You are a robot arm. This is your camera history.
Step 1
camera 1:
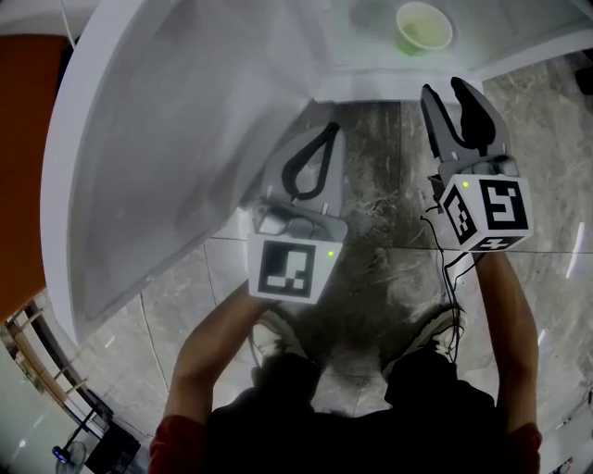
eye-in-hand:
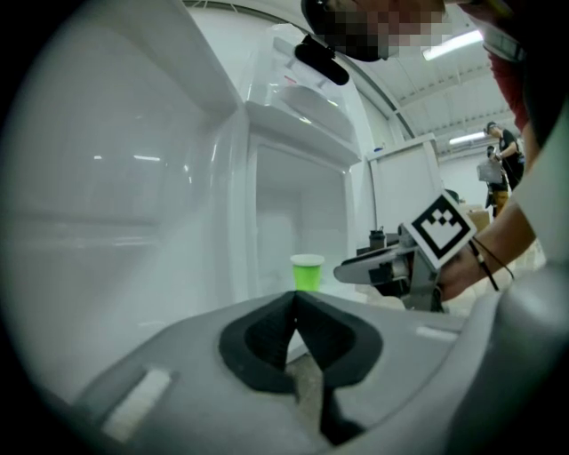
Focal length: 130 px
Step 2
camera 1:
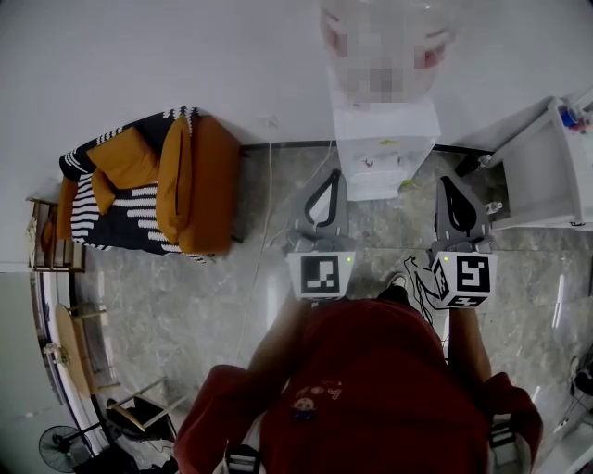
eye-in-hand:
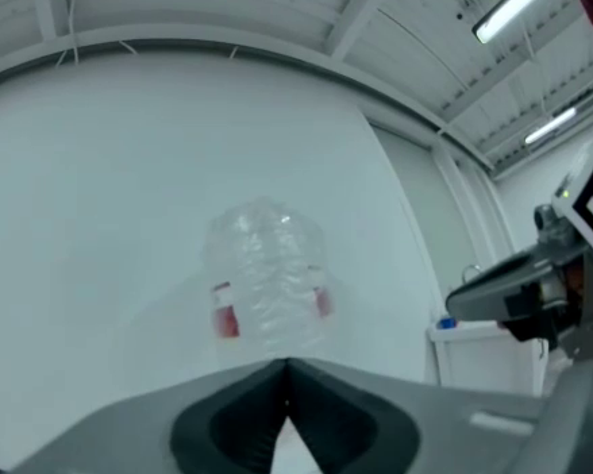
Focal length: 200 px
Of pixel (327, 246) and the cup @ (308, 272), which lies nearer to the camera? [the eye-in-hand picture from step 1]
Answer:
cup @ (308, 272)
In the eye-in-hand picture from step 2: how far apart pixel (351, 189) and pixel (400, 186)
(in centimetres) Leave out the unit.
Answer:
48.4
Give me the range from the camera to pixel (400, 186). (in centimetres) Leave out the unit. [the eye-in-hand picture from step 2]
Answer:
132.2
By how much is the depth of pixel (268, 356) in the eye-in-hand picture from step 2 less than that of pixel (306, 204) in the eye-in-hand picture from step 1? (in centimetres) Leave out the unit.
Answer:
10.5
